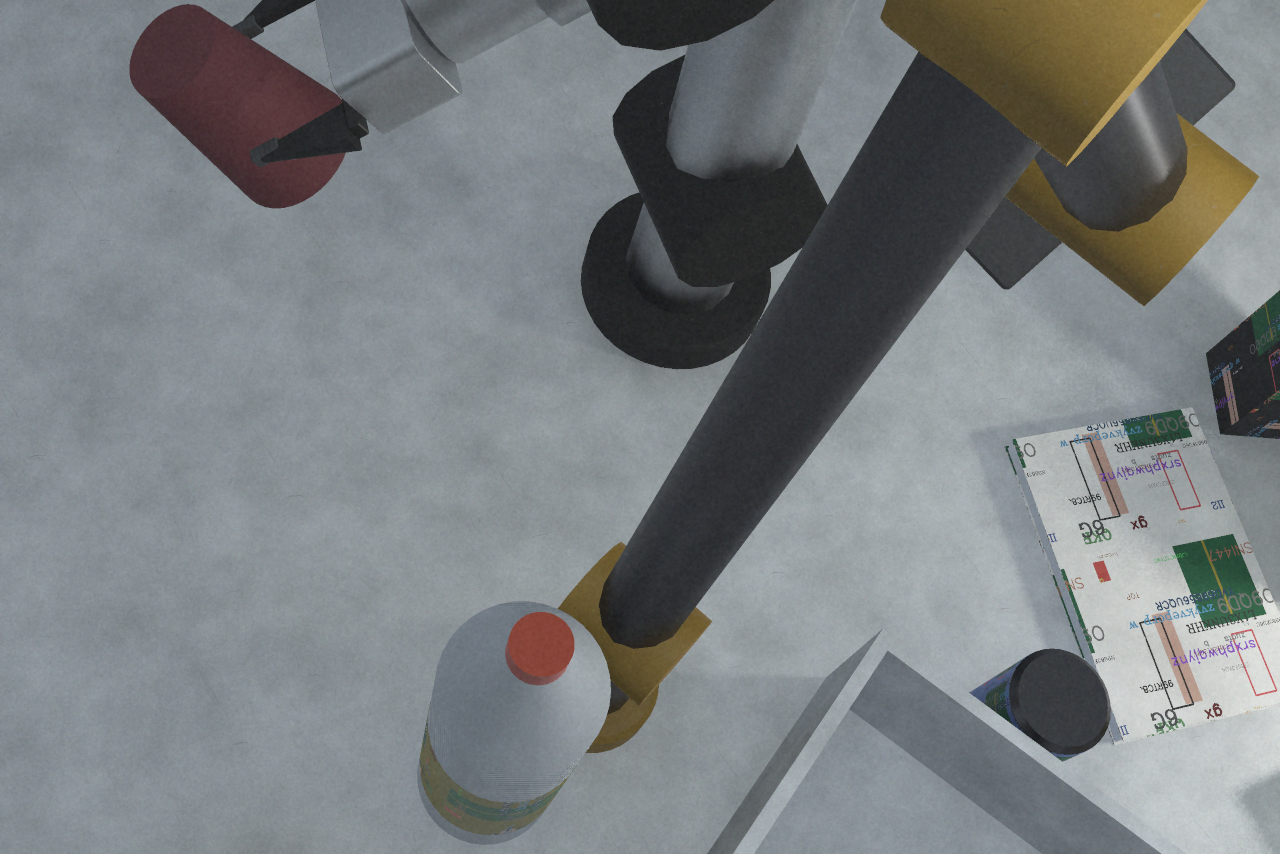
What's the camera depth reading for the cup near (232, 101)? Reply in plain English.
The depth is 26.5 in.
What is the distance between the camera and the bottle near (509, 719)? Reply in plain English.
Roughly 27.0 in.
For my depth test, please say which of pixel (861, 41) and pixel (326, 404) is the farther object. Reply in plain English.
Farther: pixel (861, 41)
how far pixel (861, 41) from the bottle near (509, 719)
Reply in plain English.
That's roughly 30.0 in.
I'd like the distance from the camera to pixel (1184, 461). Reply in plain English.
It's 43.6 in away.
Compare pixel (391, 203) with pixel (1089, 131): which one is closer to the camera? Reply in plain English.
Pixel (1089, 131), by the look of it.
Give the depth of pixel (1034, 264) relative to the camera. Reply in plain English.
The camera is 26.9 in from pixel (1034, 264).
What's the 3D distance pixel (391, 203) to the cup near (232, 101)? Reply in plain English.
Somewhere around 16.5 in.
